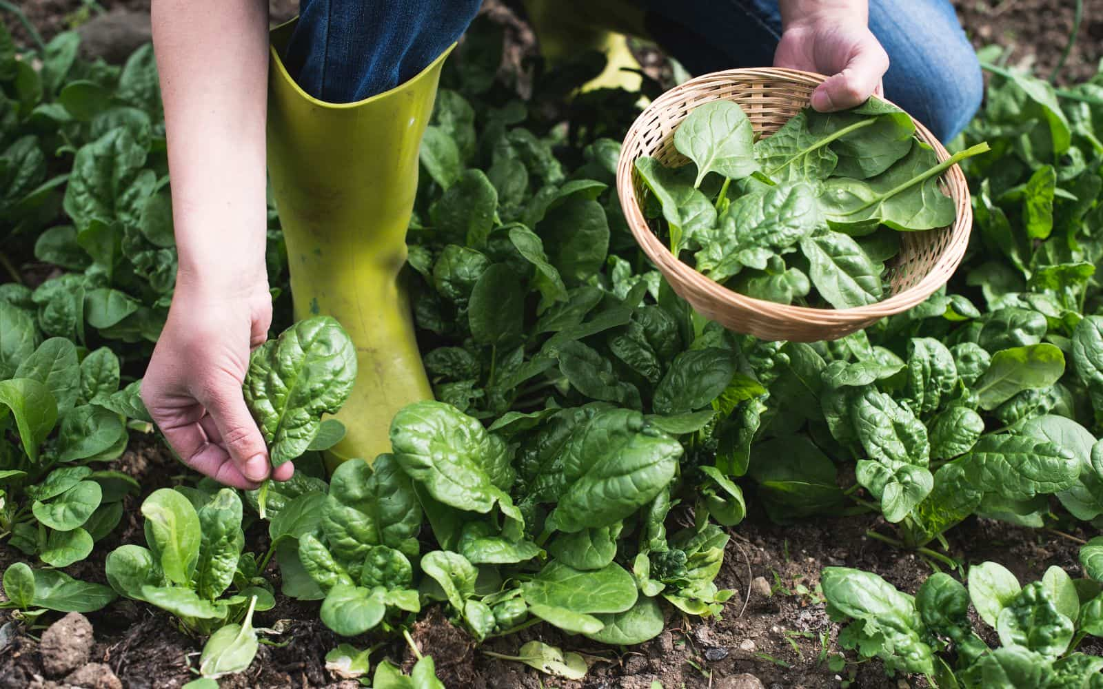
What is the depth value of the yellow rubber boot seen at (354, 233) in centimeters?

about 102.7 centimeters

